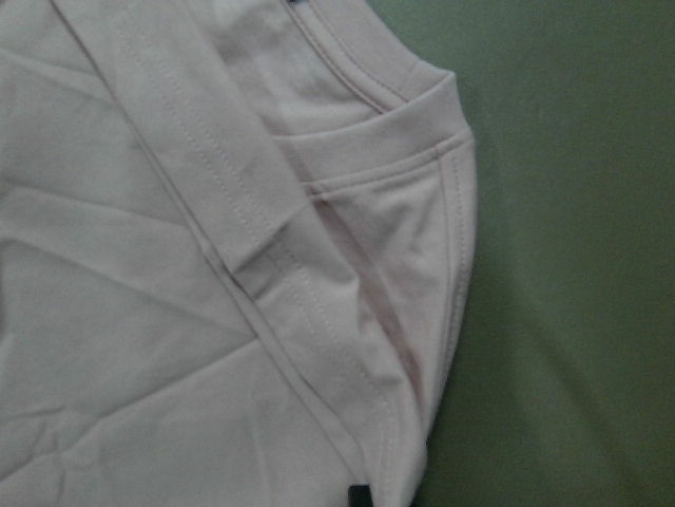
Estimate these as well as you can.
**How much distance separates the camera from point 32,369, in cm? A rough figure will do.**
17 cm

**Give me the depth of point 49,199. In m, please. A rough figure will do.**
0.17 m

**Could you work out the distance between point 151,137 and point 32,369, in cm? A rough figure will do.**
9 cm

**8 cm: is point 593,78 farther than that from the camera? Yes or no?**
yes

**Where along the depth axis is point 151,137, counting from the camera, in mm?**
172 mm

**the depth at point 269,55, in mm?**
174 mm

